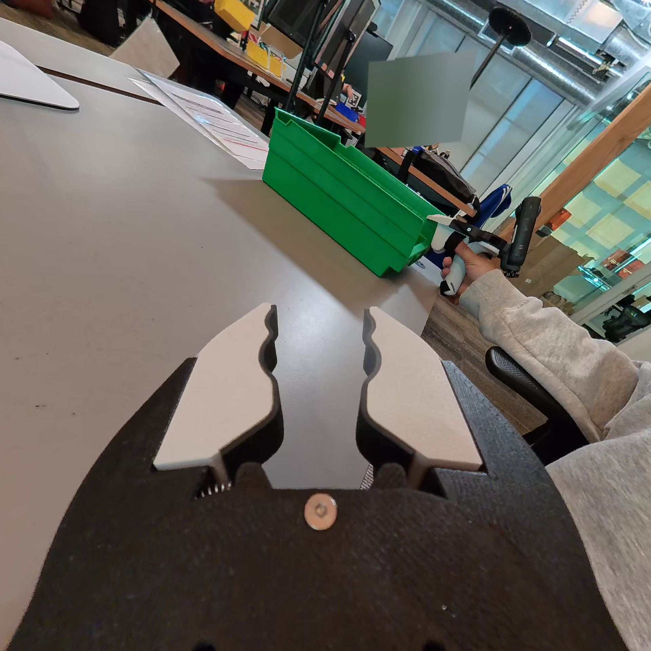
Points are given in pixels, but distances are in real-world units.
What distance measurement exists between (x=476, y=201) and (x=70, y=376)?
1820mm

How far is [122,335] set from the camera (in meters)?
0.166

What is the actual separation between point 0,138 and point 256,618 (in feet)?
1.256

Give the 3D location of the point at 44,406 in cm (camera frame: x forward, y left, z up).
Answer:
(12.6, 13.0, -3.7)

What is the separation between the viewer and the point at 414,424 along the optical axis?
0.070m

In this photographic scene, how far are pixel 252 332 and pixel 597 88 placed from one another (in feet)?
22.010

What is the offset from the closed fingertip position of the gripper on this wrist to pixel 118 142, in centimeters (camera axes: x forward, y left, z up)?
(17.7, 24.1, 20.6)

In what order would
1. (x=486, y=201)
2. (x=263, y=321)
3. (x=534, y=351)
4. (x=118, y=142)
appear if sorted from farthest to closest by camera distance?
(x=486, y=201)
(x=534, y=351)
(x=118, y=142)
(x=263, y=321)

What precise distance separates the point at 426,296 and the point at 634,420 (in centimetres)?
28.2

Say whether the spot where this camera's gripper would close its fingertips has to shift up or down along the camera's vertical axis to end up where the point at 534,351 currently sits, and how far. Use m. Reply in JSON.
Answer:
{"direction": "down", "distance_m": 0.048}

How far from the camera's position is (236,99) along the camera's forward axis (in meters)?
2.579

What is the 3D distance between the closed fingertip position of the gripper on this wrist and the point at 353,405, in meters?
0.107

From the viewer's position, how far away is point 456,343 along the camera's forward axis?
221.2cm

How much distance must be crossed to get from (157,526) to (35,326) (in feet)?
0.537

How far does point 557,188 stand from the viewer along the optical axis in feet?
7.258

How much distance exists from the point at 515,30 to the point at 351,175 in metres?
3.267

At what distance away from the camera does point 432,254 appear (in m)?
1.902

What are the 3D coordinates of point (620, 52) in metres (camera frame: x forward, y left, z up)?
(3.259, -3.526, 3.263)

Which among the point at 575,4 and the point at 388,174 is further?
the point at 575,4

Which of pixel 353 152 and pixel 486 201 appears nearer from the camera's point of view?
pixel 353 152

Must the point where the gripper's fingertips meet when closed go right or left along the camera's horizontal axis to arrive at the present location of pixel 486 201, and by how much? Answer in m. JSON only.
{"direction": "right", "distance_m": 1.070}

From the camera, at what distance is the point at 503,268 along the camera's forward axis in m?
0.485

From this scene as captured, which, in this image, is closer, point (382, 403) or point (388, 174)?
point (382, 403)

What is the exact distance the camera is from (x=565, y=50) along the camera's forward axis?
12.885ft

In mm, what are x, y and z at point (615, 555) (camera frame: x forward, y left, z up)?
(185, -196, -155)

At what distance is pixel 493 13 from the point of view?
2248 millimetres

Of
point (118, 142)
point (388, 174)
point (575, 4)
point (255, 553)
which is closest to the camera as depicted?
point (255, 553)
